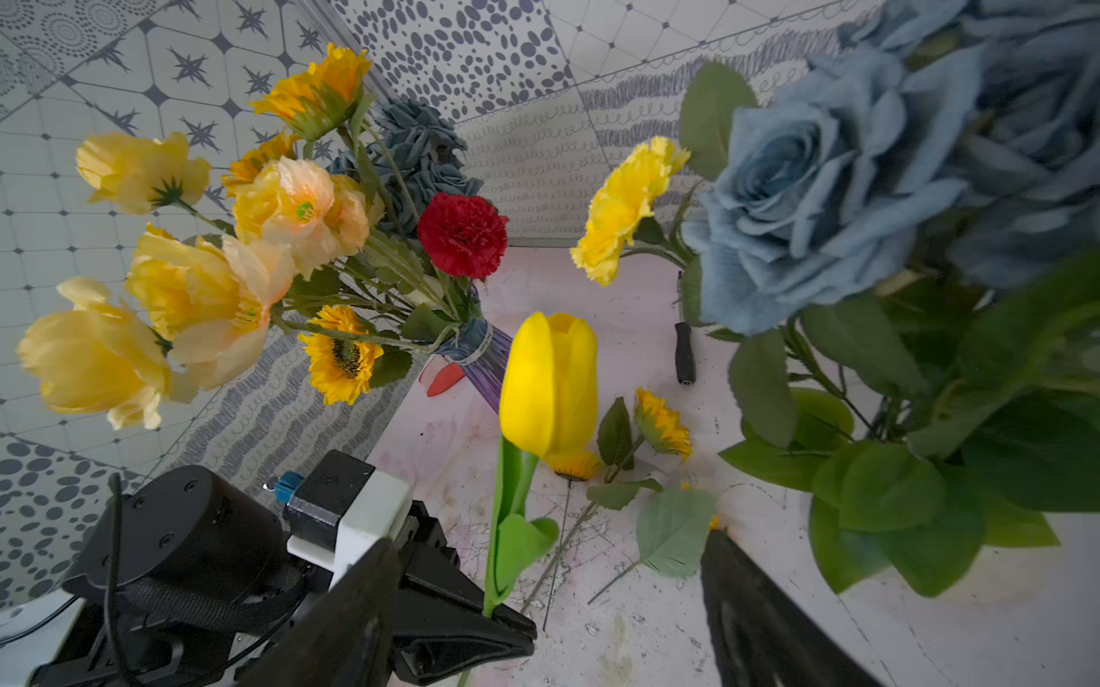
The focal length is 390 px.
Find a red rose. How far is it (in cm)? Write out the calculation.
Position in the image: (464, 235)
Edge pixels: (417, 231), (507, 240)
Span in pixels = sqrt((507 - 417)^2 + (240 - 231)^2) = 90 px
True span: about 7.3 cm
Depth = focal length * true span / span in pixels = 390 * 7.3 / 90 = 31.6 cm
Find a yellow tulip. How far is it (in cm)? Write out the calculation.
Position in the image: (547, 394)
Edge pixels: (503, 384), (596, 386)
Span in pixels = sqrt((596 - 503)^2 + (386 - 384)^2) = 93 px
True span: about 3.1 cm
Depth = focal length * true span / span in pixels = 390 * 3.1 / 93 = 13.0 cm
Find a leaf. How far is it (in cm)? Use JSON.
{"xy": [719, 91], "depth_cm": 17.7}
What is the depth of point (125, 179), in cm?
22.3
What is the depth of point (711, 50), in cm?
41.3
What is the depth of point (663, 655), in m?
0.368
